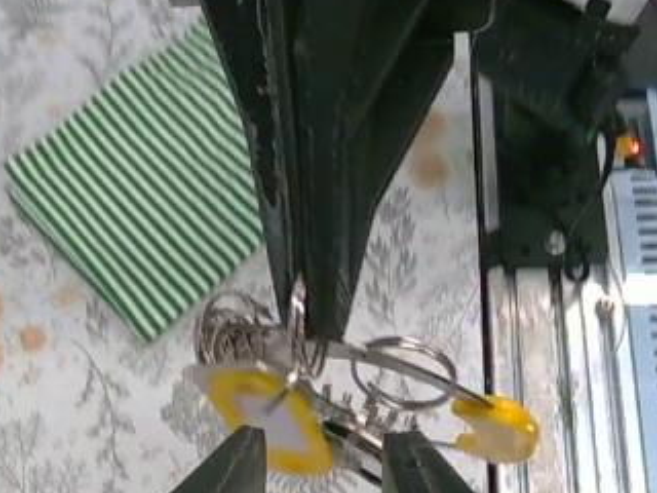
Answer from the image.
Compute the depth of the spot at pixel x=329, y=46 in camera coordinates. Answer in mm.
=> Close to 142 millimeters.
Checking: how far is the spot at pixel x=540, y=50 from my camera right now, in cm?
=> That's 46 centimeters.
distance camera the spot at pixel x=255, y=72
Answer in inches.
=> 6 inches from the camera.
